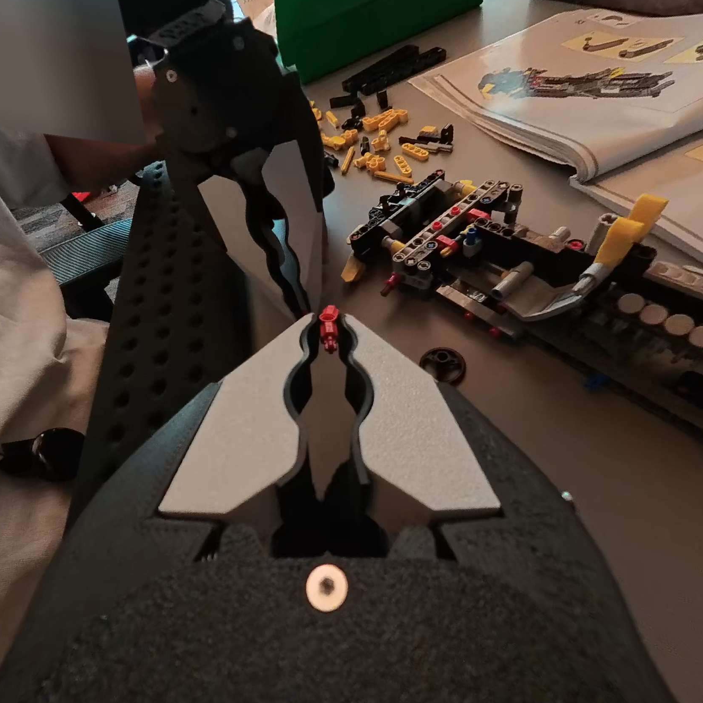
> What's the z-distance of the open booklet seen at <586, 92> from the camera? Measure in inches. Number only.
11.3
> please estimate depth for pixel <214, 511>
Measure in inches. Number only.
2.4
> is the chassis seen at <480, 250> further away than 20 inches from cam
no
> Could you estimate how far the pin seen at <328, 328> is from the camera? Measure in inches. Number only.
5.2
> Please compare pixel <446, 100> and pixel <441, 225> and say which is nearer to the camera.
pixel <441, 225>
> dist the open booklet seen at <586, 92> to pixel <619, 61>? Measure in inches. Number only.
2.2
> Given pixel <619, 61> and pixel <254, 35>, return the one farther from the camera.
pixel <619, 61>
